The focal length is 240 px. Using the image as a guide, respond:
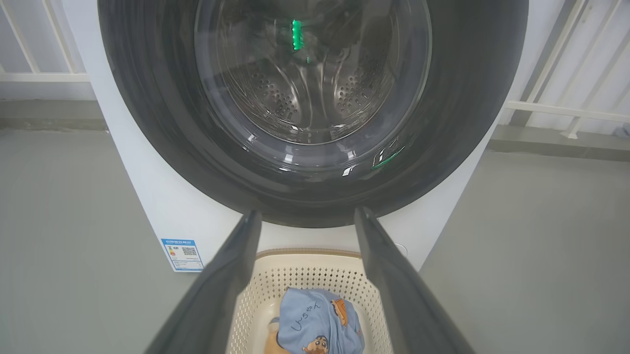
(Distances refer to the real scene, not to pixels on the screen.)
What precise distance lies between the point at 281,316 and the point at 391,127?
0.362m

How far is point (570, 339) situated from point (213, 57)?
2.900 ft

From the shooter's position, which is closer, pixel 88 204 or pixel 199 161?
pixel 199 161

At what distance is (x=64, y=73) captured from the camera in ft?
3.554

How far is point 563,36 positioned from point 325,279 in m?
1.672

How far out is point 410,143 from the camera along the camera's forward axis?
35.8 centimetres

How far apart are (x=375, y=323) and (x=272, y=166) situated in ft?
1.184

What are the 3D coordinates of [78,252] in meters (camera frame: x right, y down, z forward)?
(-0.607, 0.164, 0.596)

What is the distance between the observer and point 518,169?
114.1 centimetres

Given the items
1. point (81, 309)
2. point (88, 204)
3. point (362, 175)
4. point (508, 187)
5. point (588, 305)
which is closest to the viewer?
point (362, 175)

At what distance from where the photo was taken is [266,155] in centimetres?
39.5

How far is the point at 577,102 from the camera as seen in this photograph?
4.212 ft

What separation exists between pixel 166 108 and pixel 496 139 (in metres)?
1.498

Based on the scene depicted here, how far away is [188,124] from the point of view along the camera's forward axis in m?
0.336

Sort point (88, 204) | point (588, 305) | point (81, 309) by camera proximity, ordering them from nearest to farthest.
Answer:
point (81, 309), point (588, 305), point (88, 204)

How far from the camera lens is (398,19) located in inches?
11.83

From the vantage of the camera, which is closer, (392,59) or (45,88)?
(392,59)

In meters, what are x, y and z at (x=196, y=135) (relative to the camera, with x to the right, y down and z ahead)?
(-0.170, -0.076, 0.344)

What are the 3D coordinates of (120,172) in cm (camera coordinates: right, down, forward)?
(-72.5, -5.8, 88.5)

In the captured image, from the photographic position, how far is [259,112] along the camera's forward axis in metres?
0.384

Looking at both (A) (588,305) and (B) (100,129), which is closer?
(A) (588,305)

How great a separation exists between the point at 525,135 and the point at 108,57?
1768 millimetres

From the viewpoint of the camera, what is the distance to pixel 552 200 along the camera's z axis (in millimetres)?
944
